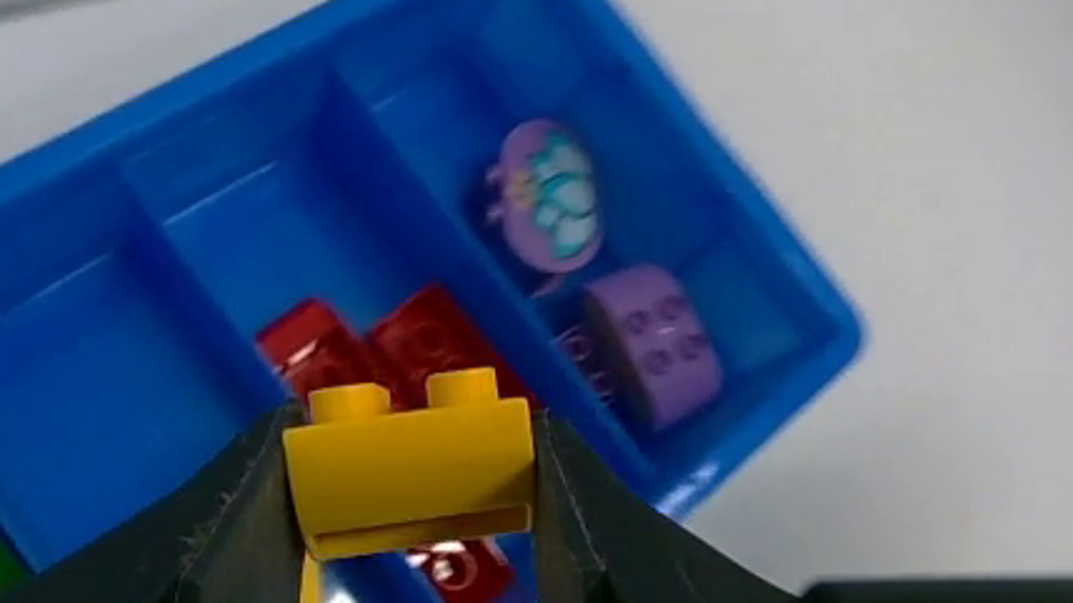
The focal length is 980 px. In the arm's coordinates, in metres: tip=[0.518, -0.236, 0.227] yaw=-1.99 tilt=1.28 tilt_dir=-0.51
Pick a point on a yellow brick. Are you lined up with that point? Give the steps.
Yellow brick: pixel (381, 481)
Where the gripper would land if lowered straight down: (420, 435)
Error right in the picture ≈ -0.009 m
Error up in the picture ≈ -0.012 m
Picture right, in the arm's axes = (cos(yaw), sin(yaw)) = (cos(-1.99), sin(-1.99)) = (-0.407, -0.913)
Picture up, in the arm's axes = (-sin(yaw), cos(yaw)) = (0.913, -0.407)
Move = error right × picture right + error up × picture up = -0.009 × (-0.407, -0.913) + (-0.012) × (0.913, -0.407) = (-0.007, 0.013) m
Goal = tip + move = (0.518, -0.236) + (-0.007, 0.013) = (0.511, -0.223) m
Length of the move = √((-0.007)² + 0.013²) = 0.015 m
Lined up (within 0.02 m)? 0.015 < 0.02, so yes
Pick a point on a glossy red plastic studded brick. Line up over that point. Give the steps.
Glossy red plastic studded brick: pixel (431, 336)
Where the gripper would land if lowered straight down: (420, 435)
Error right in the picture ≈ 0.046 m
Error up in the picture ≈ 0.087 m
Picture right, in the arm's axes = (cos(yaw), sin(yaw)) = (cos(-1.99), sin(-1.99)) = (-0.407, -0.913)
Picture up, in the arm's axes = (-sin(yaw), cos(yaw)) = (0.913, -0.407)
Move = error right × picture right + error up × picture up = 0.046 × (-0.407, -0.913) + 0.087 × (0.913, -0.407) = (0.061, -0.077) m
Goal = tip + move = (0.518, -0.236) + (0.061, -0.077) = (0.579, -0.313) m
Length of the move = √(0.061² + (-0.077)²) = 0.098 m
Lined up before moving (within 0.02 m)? 0.098 ≥ 0.02, so no
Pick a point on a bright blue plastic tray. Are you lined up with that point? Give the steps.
Bright blue plastic tray: pixel (63, 311)
Where the gripper would land if lowered straight down: (420, 435)
Error right in the picture ≈ -0.081 m
Error up in the picture ≈ 0.092 m
Picture right, in the arm's axes = (cos(yaw), sin(yaw)) = (cos(-1.99), sin(-1.99)) = (-0.407, -0.913)
Picture up, in the arm's axes = (-sin(yaw), cos(yaw)) = (0.913, -0.407)
Move = error right × picture right + error up × picture up = -0.081 × (-0.407, -0.913) + 0.092 × (0.913, -0.407) = (0.117, 0.037) m
Goal = tip + move = (0.518, -0.236) + (0.117, 0.037) = (0.635, -0.199) m
Length of the move = √(0.117² + 0.037²) = 0.123 m
Lined up (within 0.02 m)? 0.123 ≥ 0.02, so no
